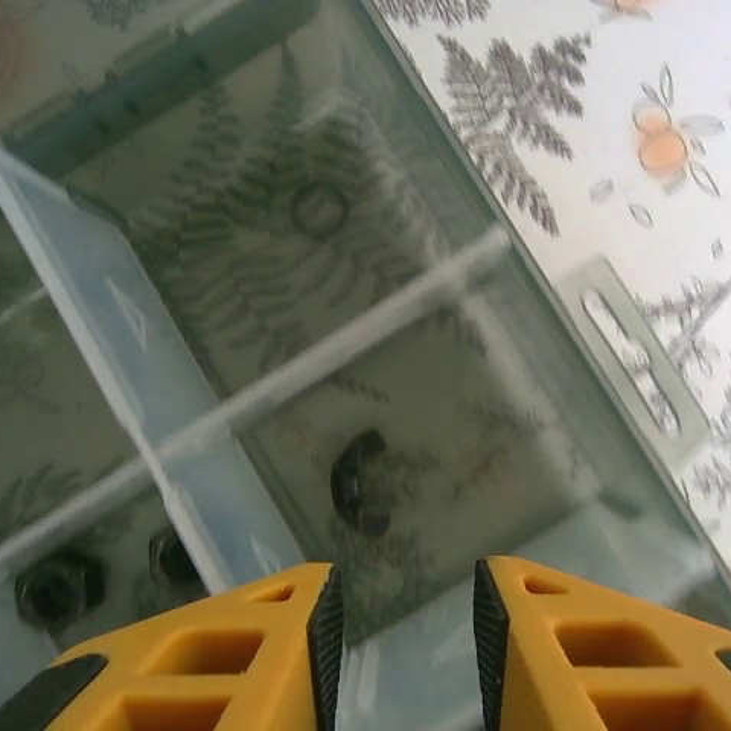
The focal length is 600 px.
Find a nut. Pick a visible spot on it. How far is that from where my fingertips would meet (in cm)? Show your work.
Where the fingertips would meet: at (409, 589), depth: about 9.3 cm
Nut: at (63, 587), depth: about 15.0 cm
Ahead = object depth - fingertip depth = 15.0 - 9.3 = 5.7 cm
Right of the fingertips: about -8.6 cm
Down from the fingertips: about 2.1 cm
Total distance = sqrt(ahead^2 + right^2 + down^2) = sqrt(5.7^2 + (-8.6)^2 + 2.1^2) = 10.5 cm
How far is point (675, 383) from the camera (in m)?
0.156
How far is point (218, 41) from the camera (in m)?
0.118
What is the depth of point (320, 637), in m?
0.075
